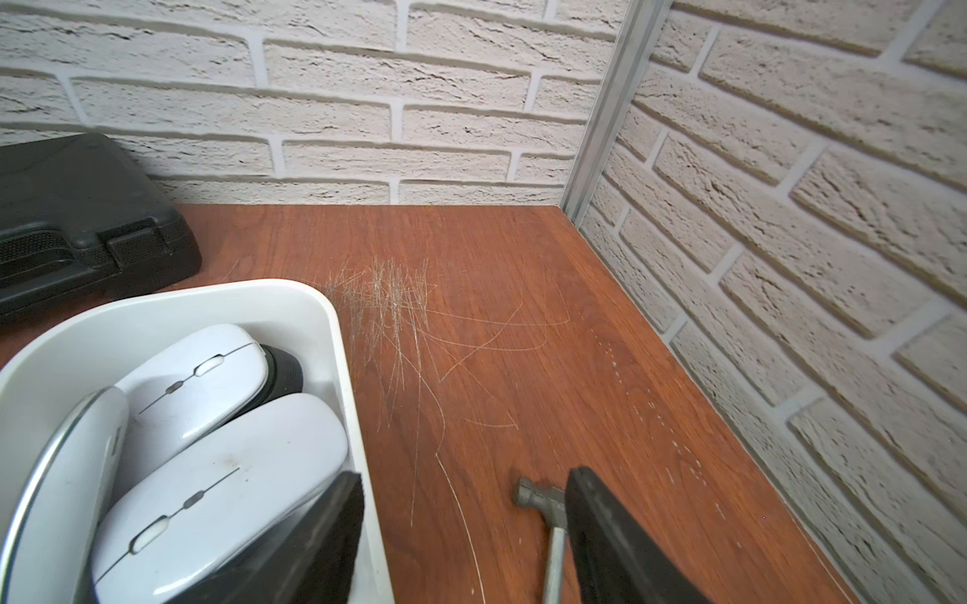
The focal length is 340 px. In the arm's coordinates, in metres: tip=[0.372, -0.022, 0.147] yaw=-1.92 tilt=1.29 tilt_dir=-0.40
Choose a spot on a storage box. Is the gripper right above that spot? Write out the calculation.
Storage box: pixel (102, 343)
Going straight down, the gripper lands at: (428, 588)
Offset right in the picture ≈ -0.213 m
Offset up in the picture ≈ 0.098 m
Picture right, in the arm's axes = (cos(yaw), sin(yaw)) = (cos(-1.92), sin(-1.92)) = (-0.342, -0.940)
Picture up, in the arm's axes = (-sin(yaw), cos(yaw)) = (0.940, -0.342)
Move = offset right · picture right + offset up · picture up = -0.213 · (-0.342, -0.940) + 0.098 · (0.940, -0.342) = (0.165, 0.167) m
Target = tip + move = (0.372, -0.022) + (0.165, 0.167) = (0.537, 0.145) m
Distance to move = √(0.165² + 0.167²) = 0.235 m
Lined up (within 0.02 m)? 0.235 ≥ 0.02, so no
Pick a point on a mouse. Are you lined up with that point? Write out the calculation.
Mouse: pixel (189, 517)
Going straight down, the gripper lands at: (428, 588)
Offset right in the picture ≈ -0.112 m
Offset up in the picture ≈ 0.012 m
Picture right, in the arm's axes = (cos(yaw), sin(yaw)) = (cos(-1.92), sin(-1.92)) = (-0.342, -0.940)
Picture up, in the arm's axes = (-sin(yaw), cos(yaw)) = (0.940, -0.342)
Move = offset right · picture right + offset up · picture up = -0.112 · (-0.342, -0.940) + 0.012 · (0.940, -0.342) = (0.050, 0.101) m
Target = tip + move = (0.372, -0.022) + (0.050, 0.101) = (0.422, 0.079) m
Distance to move = √(0.050² + 0.101²) = 0.113 m
Lined up (within 0.02 m)? 0.113 ≥ 0.02, so no
